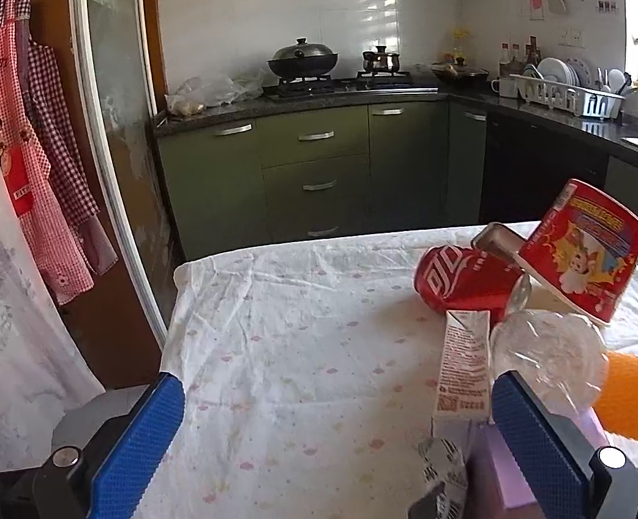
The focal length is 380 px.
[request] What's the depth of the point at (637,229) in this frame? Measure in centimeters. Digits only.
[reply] 25.6
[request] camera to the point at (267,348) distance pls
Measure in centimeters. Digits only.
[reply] 35.2
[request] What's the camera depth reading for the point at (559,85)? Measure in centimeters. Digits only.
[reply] 113.0
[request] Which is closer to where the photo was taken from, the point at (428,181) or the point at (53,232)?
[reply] point at (53,232)
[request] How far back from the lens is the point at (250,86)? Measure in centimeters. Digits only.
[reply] 165.4
